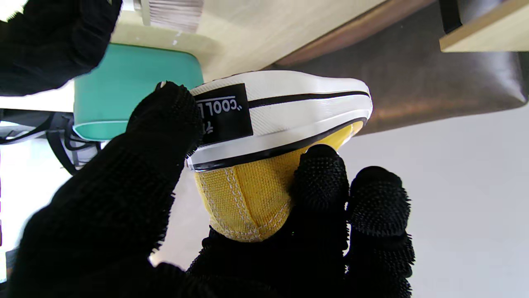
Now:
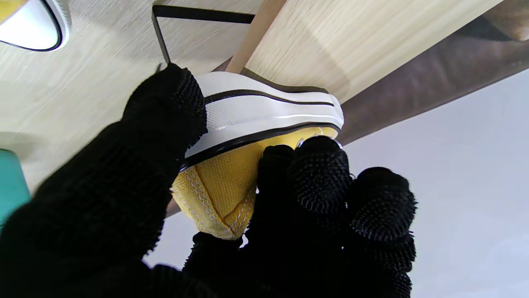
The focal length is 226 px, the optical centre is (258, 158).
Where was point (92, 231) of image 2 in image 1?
on the gripper
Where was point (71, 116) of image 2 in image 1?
[254, 26]
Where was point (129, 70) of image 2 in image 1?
out of view
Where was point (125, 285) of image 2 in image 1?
on the gripper
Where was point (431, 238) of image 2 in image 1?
out of view
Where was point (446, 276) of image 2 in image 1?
out of view
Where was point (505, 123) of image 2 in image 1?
out of view
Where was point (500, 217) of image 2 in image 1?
out of view
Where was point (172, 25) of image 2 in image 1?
out of view
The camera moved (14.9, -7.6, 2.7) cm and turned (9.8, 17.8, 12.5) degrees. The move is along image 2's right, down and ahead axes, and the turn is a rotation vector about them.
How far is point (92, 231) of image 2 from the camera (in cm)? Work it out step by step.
Same point in image 1: it moves with the camera, so can't triangulate
Depth by eye ≈ 4.8 cm
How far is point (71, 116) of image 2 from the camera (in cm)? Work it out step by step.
Same point in image 1: (254, 26)
Lens distortion: small
With the camera's turn undone = (254, 26) rotated by (-9.8, -17.8, -12.5) degrees = (160, 78)
Disparity in x = 160 - 71 = 89 px
Pixels from centre = 160 - 258 = -98 px
Depth = (focal length · move right - pixels from centre · move ahead) / disparity = (226 · 14.9 - (-98) · 2.7) / 89 = (3367.4 - (-264.6)) / 89 = 3632 / 89 = 40.8 cm
